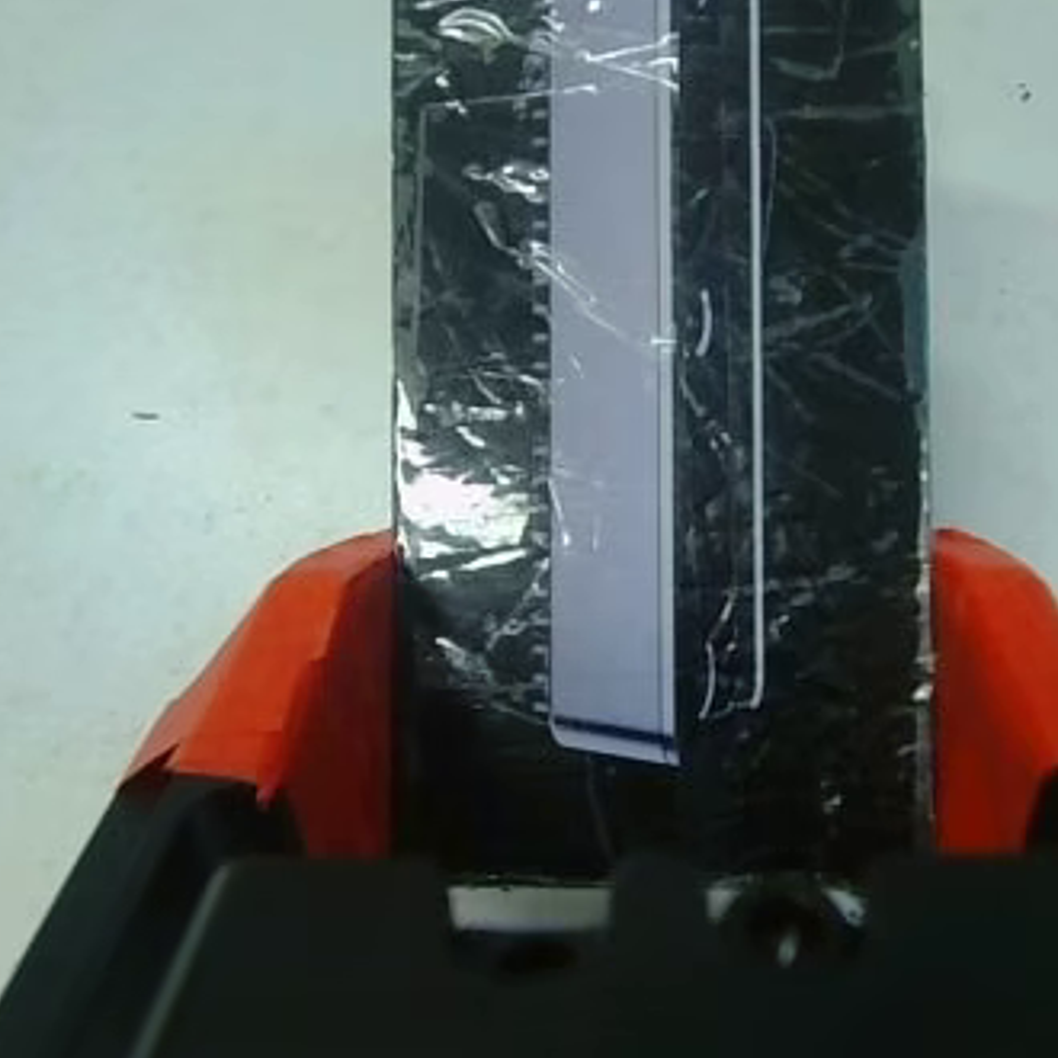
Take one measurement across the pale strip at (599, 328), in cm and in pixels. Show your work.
Physical size ≈ 1.4 cm
Edges: (551, 329), (676, 328)
Size in the image = √((676 - 551)² + (329 - 328)²) = 125 px
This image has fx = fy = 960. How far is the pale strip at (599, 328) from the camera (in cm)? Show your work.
Distance from the camera = focal length · physical size / size in the image = 960 · 1.4 / 125 = 10.8 cm
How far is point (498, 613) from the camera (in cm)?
11.0
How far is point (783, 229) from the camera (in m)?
0.11
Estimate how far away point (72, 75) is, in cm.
17.1
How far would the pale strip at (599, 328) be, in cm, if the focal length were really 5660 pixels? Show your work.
Distance from the camera = focal length · physical size / size in the image = 5660 · 1.4 / 125 = 63.4 cm
